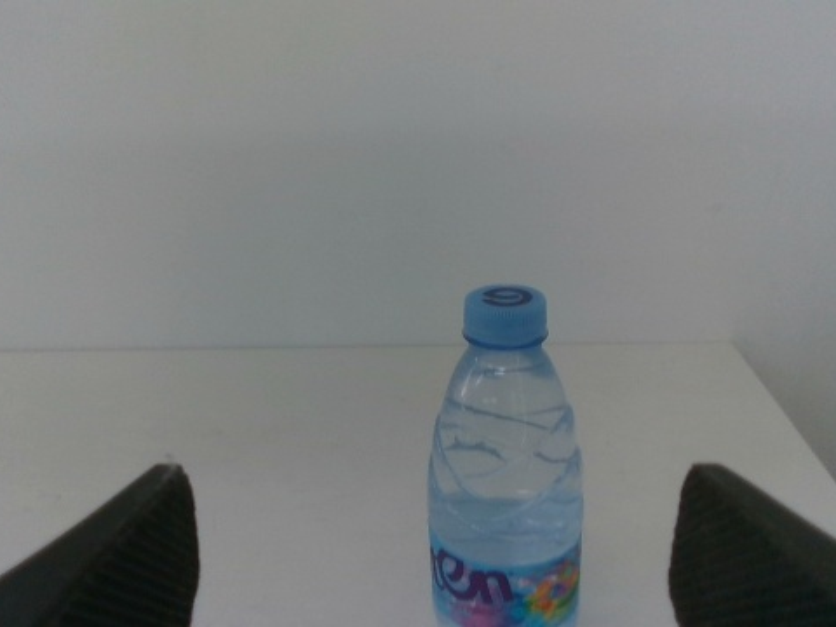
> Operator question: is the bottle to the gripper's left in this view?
nope
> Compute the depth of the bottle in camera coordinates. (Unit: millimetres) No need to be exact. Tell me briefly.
The depth is 304mm.
